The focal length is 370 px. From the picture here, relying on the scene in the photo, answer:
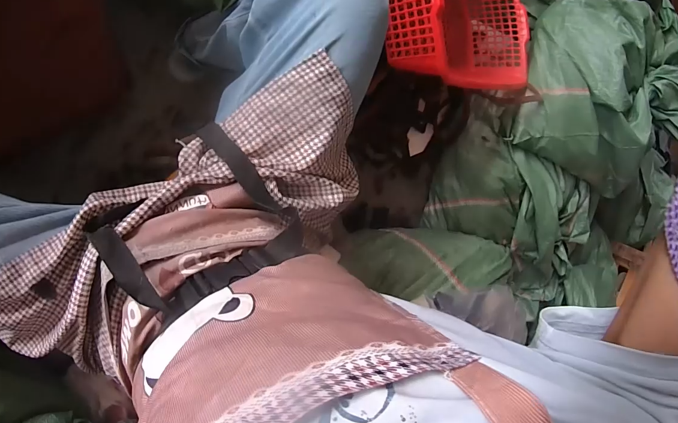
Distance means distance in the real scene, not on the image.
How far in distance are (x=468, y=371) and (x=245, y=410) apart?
0.106 metres

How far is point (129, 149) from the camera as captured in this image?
628 mm

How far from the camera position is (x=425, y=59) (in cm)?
61.1

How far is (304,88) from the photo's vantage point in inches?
14.39

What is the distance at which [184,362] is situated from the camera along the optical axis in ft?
0.660

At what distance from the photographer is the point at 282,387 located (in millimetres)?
150

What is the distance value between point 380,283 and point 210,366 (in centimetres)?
64.4

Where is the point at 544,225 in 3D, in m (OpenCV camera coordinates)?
(0.606, 0.047, 0.959)

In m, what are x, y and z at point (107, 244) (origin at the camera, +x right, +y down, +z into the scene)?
(-0.185, 0.029, 0.256)

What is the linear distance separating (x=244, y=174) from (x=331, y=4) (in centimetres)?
20.3

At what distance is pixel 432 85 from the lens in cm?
96.6

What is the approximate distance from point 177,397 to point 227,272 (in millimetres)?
134

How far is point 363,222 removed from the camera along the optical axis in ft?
3.010

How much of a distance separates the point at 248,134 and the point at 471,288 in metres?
0.667

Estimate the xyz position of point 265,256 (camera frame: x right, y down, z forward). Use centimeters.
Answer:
(-6.7, 4.2, 33.3)

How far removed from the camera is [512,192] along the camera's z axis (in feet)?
3.152

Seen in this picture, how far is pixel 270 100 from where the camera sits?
367 mm
